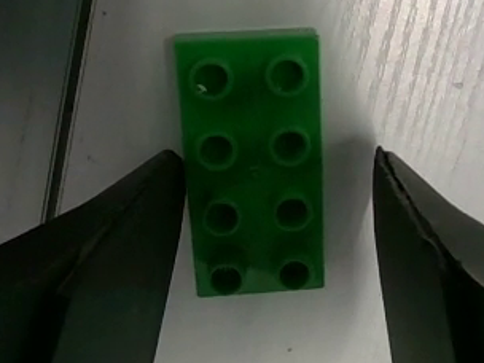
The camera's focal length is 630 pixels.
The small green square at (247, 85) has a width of 3.0cm.
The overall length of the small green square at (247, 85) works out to 6.2cm.
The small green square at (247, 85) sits 13.6cm from the camera.
